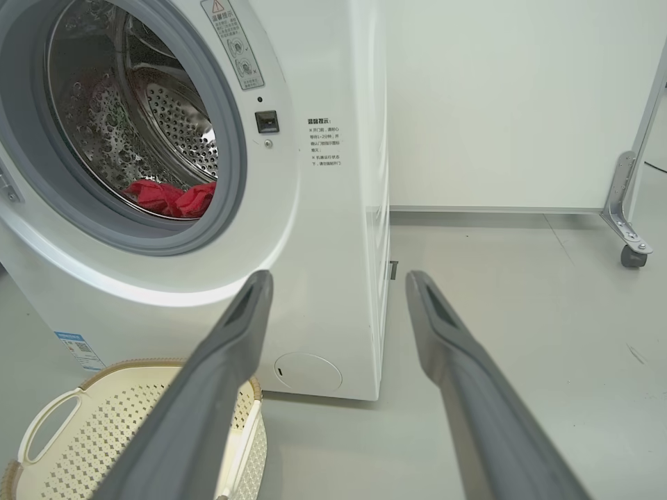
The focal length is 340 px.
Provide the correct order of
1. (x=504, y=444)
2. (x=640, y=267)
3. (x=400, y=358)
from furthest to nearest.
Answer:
(x=640, y=267), (x=400, y=358), (x=504, y=444)

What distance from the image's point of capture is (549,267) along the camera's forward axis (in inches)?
33.22

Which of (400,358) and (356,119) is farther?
(400,358)

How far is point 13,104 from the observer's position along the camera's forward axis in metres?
0.398

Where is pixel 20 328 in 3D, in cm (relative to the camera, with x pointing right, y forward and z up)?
(-80.4, 82.9, -20.1)

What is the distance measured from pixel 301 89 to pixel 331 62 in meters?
0.034

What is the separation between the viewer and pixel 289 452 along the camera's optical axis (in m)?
0.511

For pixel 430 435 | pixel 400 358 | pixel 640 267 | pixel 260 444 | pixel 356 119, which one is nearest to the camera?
pixel 356 119

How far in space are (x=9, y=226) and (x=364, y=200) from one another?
49.4 centimetres

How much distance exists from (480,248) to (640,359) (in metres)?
0.433

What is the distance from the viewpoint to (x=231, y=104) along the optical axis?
0.343 metres

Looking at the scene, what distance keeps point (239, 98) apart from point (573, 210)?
3.040 ft

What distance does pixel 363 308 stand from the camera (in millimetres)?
438

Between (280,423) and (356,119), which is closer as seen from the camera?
(356,119)

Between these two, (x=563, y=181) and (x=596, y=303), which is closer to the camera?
(x=596, y=303)

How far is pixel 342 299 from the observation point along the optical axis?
0.435 metres

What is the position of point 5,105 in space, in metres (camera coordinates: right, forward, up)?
(-0.381, 0.388, 0.169)

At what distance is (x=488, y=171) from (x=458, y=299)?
35.3 cm

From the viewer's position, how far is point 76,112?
20.73 inches

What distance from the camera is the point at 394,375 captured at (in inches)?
24.32

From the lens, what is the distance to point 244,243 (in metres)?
0.429

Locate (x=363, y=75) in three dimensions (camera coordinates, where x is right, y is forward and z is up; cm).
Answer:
(2.6, 31.2, 15.3)

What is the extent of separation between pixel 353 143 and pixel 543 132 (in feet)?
2.311
